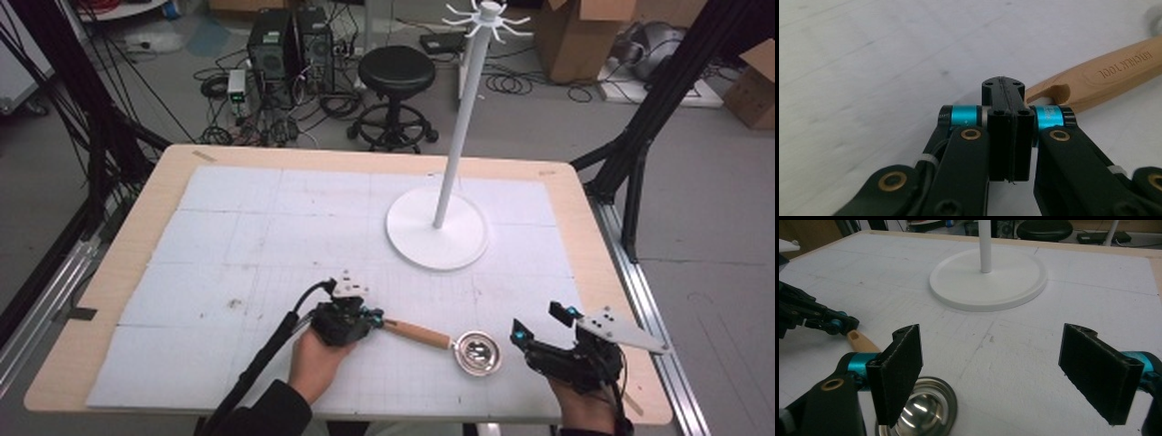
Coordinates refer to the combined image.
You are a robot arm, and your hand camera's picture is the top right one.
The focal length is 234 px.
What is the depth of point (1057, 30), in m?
0.150
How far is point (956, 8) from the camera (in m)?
0.140
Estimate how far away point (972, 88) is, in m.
0.117
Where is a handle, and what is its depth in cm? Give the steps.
Pixel: (1115, 71)
Endpoints: (1100, 56), (1116, 95)
Apparent span = sqrt((1116 - 1100)^2 + (95 - 56)^2) = 42 px
Real span: about 2.2 cm
Depth = focal length * real span / apparent span = 234 * 2.2 / 42 = 12.3 cm
